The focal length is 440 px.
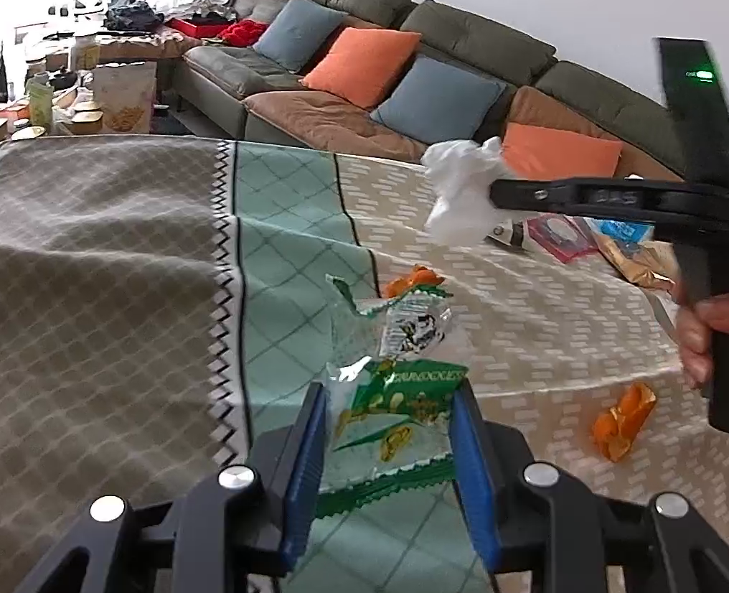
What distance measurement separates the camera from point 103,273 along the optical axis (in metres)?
0.18

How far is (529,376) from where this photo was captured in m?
0.24

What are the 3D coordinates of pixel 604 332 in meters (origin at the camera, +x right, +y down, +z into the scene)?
(0.184, 0.029, 0.305)

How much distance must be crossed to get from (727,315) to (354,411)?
7.08 inches

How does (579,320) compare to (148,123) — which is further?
(148,123)

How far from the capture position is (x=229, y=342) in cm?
20.0

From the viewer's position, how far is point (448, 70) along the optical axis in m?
1.50

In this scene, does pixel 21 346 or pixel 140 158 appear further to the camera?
pixel 140 158

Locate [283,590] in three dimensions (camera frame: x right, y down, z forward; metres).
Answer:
(-0.029, 0.100, 0.125)

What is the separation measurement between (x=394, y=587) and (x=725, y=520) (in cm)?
23.0

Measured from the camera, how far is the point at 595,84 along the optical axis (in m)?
1.34

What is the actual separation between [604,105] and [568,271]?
136.0 cm

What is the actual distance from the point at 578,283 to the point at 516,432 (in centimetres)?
29.0

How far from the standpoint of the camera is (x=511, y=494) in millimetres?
76

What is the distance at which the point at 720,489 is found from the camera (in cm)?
20.5

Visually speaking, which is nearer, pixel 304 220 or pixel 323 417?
pixel 323 417

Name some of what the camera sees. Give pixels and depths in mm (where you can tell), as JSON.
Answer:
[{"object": "green snack wrapper", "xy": [405, 408], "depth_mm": 113}, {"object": "tablecloth", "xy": [104, 343], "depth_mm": 172}, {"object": "clear wrapper", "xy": [412, 325]}]

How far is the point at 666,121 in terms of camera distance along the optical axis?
4.010 feet
